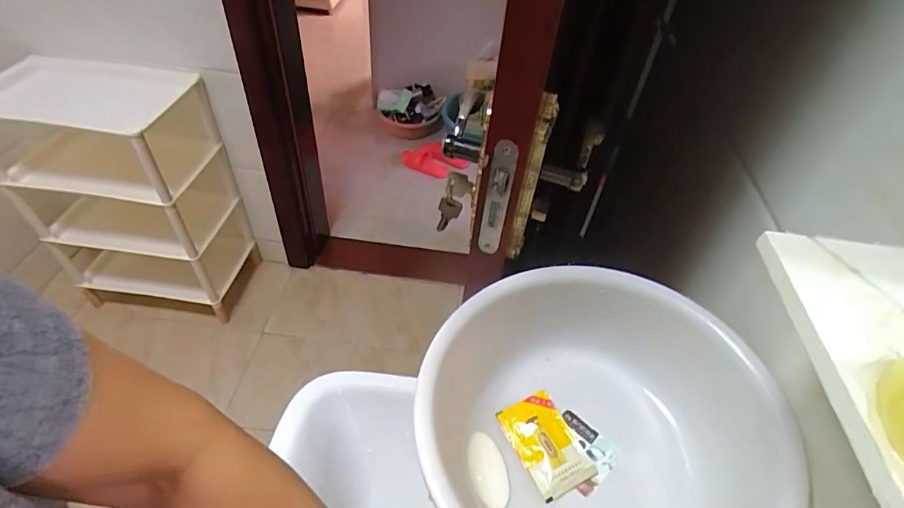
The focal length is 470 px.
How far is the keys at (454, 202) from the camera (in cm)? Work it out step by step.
Edge pixels: (460, 172), (441, 231)
Physical size ≈ 7.1 cm
Apparent size = √((460 − 441)² + (231 − 172)²) = 62 px
Depth = focal length × physical size / apparent size = 470 × 7.1 / 62 = 53.8 cm
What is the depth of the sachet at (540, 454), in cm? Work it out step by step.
Edge pixels: (517, 401), (571, 490)
Physical size ≈ 10.8 cm
Apparent size = √((571 − 517)² + (490 − 401)²) = 104 px
Depth = focal length × physical size / apparent size = 470 × 10.8 / 104 = 48.8 cm
